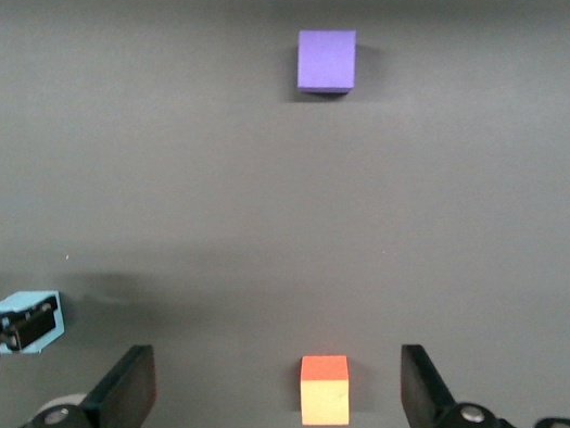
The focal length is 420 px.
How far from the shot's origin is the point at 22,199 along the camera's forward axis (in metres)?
0.573

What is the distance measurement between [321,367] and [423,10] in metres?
0.466

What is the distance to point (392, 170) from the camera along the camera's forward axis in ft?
1.735

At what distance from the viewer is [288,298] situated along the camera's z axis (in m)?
0.570

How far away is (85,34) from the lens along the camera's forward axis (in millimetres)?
528

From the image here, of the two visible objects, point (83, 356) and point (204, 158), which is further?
point (83, 356)

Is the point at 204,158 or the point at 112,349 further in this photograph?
the point at 112,349

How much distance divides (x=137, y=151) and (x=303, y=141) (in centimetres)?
21.6

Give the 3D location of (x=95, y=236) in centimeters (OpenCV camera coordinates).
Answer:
(-25.7, 3.0, 57.5)

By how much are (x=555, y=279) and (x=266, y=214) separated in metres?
0.388

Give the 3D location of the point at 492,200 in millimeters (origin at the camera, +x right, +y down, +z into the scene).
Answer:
(264, -17, 526)

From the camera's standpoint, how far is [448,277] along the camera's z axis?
54.8cm

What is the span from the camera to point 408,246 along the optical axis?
0.545 m

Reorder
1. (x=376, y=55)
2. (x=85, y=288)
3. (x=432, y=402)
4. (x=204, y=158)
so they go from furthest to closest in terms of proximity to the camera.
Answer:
1. (x=85, y=288)
2. (x=204, y=158)
3. (x=376, y=55)
4. (x=432, y=402)

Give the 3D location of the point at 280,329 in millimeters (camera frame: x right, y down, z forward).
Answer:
(-6, 159, 579)

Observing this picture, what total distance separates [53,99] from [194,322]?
34.7 cm

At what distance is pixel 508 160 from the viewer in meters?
0.515

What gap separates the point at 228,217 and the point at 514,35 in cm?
41.6

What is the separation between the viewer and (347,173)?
1.751 ft

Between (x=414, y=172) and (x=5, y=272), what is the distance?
57.4 centimetres

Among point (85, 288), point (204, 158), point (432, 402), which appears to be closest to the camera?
point (432, 402)

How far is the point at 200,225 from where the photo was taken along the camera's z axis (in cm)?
56.1
